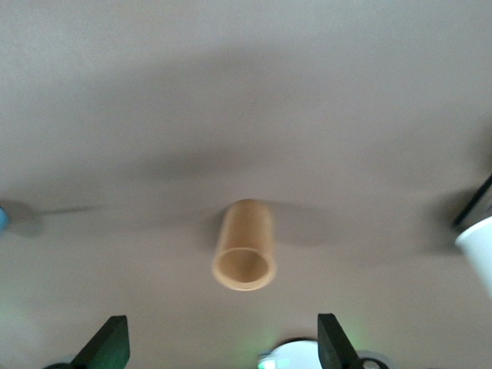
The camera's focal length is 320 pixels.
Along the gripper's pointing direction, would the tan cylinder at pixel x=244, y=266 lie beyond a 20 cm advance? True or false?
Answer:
True.
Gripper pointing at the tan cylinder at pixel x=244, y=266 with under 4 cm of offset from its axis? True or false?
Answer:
False.
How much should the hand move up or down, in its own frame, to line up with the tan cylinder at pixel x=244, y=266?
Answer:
Down: 7.8 cm.
